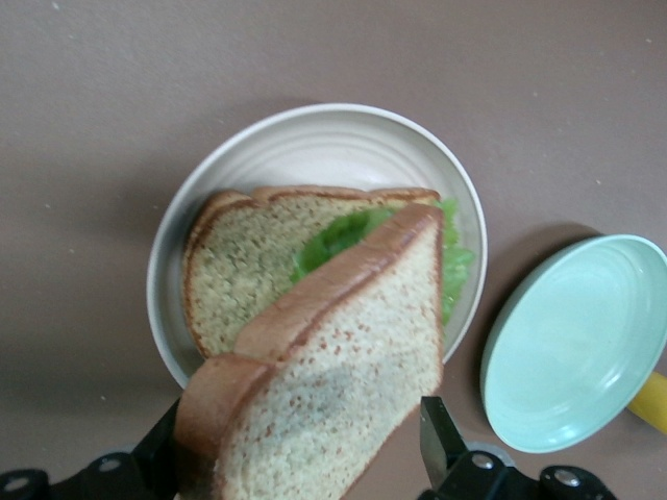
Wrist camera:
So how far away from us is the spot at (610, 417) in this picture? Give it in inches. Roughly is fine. 15 in
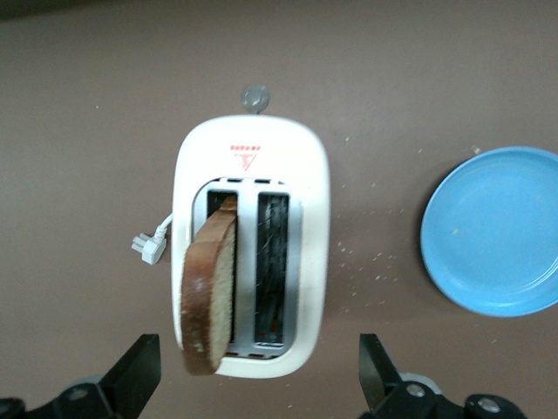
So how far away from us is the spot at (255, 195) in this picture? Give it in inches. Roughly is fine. 11 in
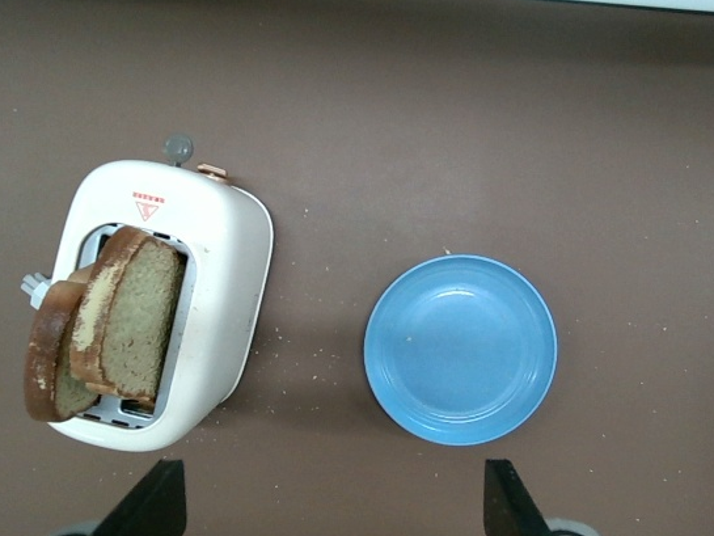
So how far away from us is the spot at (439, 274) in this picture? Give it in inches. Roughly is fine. 21 in
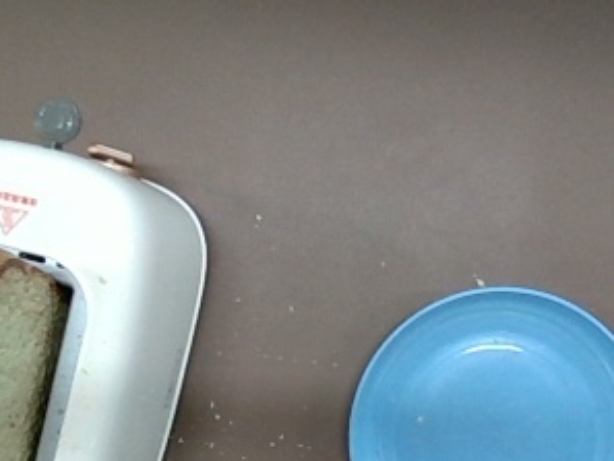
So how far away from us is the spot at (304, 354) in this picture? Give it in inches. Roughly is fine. 21 in
